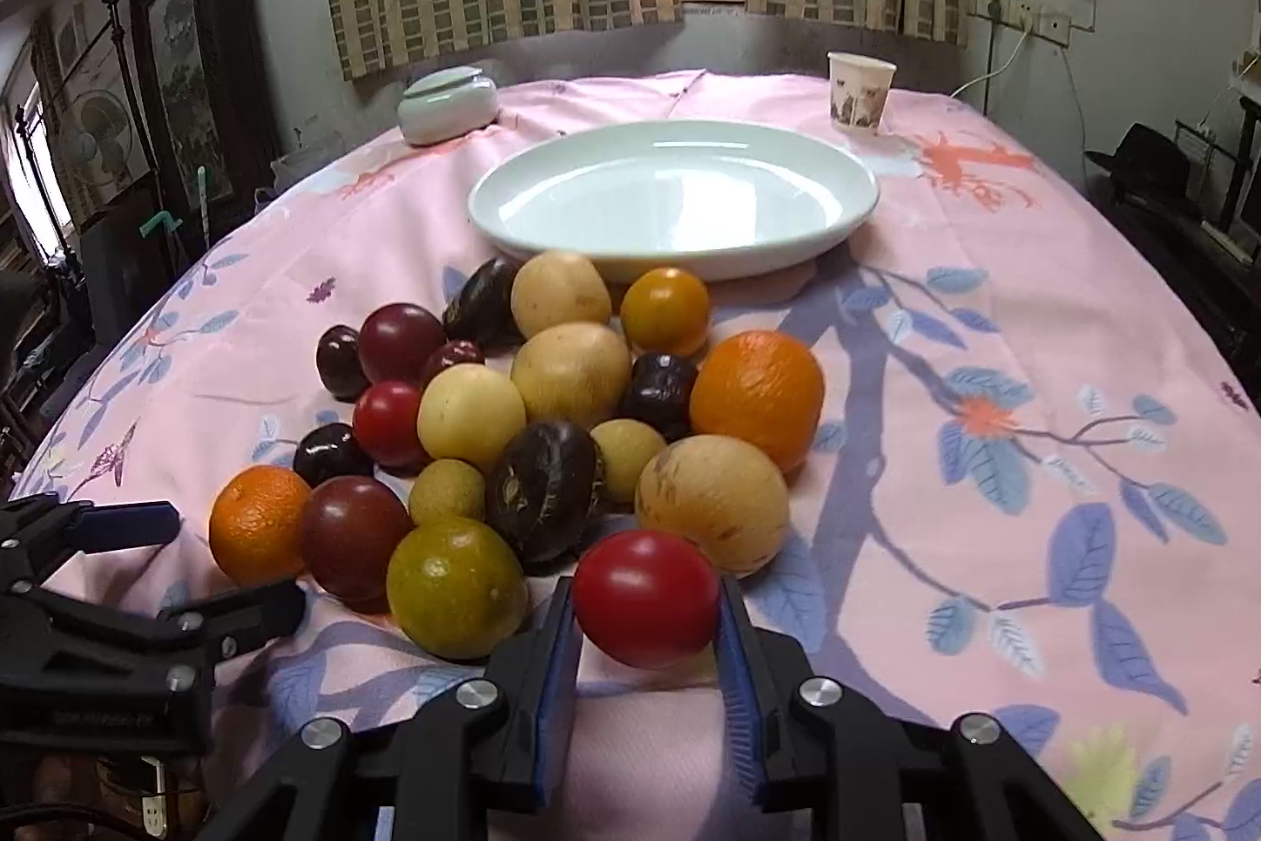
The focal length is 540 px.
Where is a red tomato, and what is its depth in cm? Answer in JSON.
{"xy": [645, 599], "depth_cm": 10.0}
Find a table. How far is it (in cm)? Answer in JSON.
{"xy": [1050, 307], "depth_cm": 22.3}
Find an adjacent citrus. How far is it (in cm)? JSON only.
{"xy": [454, 590], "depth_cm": 12.0}
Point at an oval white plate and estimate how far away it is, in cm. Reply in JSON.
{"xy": [832, 228], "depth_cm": 22.7}
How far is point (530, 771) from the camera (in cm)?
6.2
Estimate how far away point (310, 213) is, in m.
0.44
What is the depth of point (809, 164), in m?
0.33
